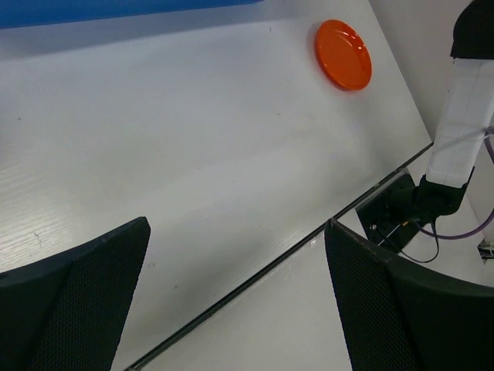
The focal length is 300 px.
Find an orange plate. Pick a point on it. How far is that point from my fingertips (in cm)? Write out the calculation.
Where the fingertips would meet: at (234, 222), depth ≈ 14.9 cm
Orange plate: at (342, 53), depth ≈ 60.8 cm
Ahead = object depth - fingertip depth = 60.8 - 14.9 = 45.9 cm
Right of the fingertips ≈ 19.8 cm
Down from the fingertips ≈ -28.8 cm
Total distance = √(ahead² + right² + down²) = √(45.9² + 19.8² + (-28.8)²) = 57.7 cm
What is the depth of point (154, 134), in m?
0.387
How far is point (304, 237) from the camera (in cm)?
47.7
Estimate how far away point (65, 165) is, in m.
0.328
